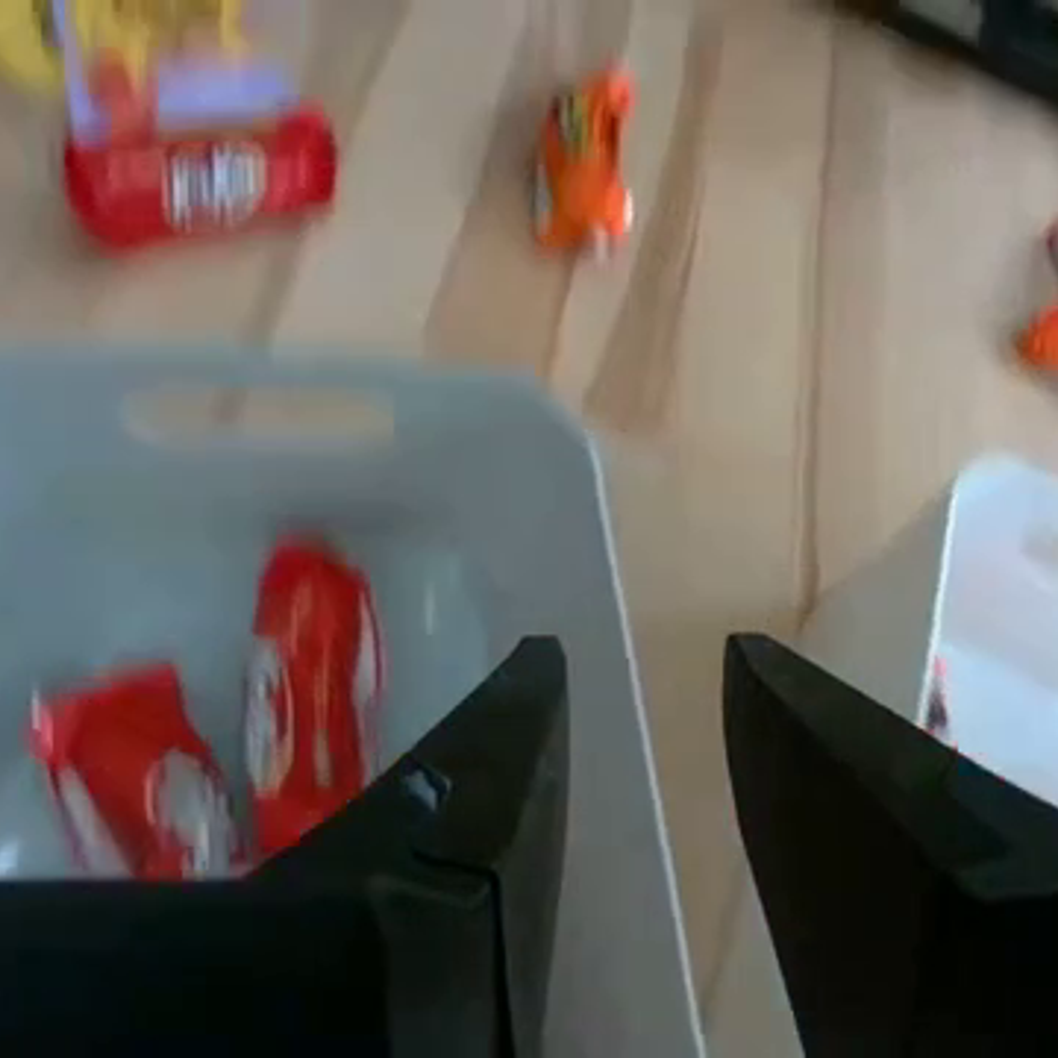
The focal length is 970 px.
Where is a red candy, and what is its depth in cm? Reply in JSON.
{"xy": [121, 750], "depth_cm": 21.0}
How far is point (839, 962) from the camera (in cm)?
7.7
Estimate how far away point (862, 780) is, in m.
0.072
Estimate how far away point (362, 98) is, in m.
0.340
